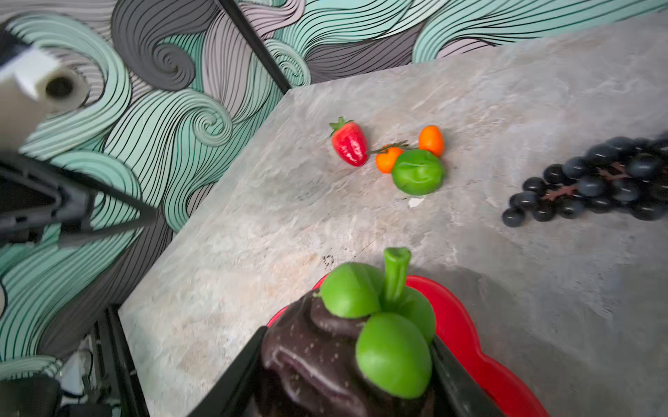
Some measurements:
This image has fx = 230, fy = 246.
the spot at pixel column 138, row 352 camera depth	417 millimetres
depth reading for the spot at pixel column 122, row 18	500 millimetres
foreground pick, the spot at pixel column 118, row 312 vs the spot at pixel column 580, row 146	The spot at pixel column 580, row 146
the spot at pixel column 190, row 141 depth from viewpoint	630 millimetres
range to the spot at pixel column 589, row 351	171 millimetres
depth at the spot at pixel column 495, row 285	220 millimetres
